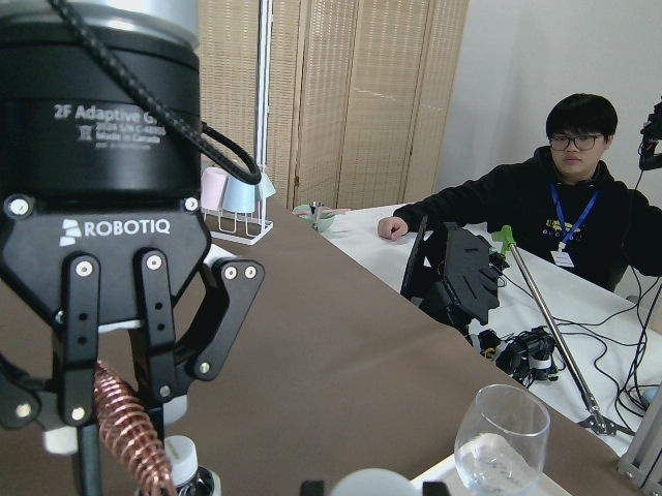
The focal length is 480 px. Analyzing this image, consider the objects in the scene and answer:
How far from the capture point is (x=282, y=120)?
188.4 cm

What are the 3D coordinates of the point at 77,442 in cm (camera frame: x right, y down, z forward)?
(-10.2, 7.8, 19.0)

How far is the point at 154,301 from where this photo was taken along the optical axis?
0.20 metres

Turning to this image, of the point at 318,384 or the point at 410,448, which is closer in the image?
the point at 410,448

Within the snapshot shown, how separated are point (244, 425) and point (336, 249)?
58.4 cm

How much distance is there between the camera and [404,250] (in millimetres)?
1419

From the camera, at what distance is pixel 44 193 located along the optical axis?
162 mm

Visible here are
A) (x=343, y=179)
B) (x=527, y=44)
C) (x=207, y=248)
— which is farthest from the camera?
(x=527, y=44)

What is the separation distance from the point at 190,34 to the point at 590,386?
39.38 inches

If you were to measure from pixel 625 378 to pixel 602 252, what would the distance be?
2.049 feet

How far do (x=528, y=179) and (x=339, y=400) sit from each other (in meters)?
1.17

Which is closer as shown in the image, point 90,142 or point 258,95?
point 90,142

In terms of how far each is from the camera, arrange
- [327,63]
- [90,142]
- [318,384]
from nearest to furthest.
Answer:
[90,142] < [318,384] < [327,63]

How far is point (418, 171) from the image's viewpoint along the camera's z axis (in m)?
2.64

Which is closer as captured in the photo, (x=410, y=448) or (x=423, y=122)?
(x=410, y=448)

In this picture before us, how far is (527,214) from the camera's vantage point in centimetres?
156.1

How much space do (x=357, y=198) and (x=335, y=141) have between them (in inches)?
14.15

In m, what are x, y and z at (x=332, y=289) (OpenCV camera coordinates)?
(0.001, 0.088, 0.972)

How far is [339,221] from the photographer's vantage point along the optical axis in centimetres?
158.3

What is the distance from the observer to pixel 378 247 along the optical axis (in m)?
1.43

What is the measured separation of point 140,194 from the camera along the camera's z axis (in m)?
0.17

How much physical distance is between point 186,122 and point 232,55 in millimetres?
1747

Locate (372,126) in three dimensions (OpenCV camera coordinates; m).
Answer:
(0.198, -0.585, 2.330)
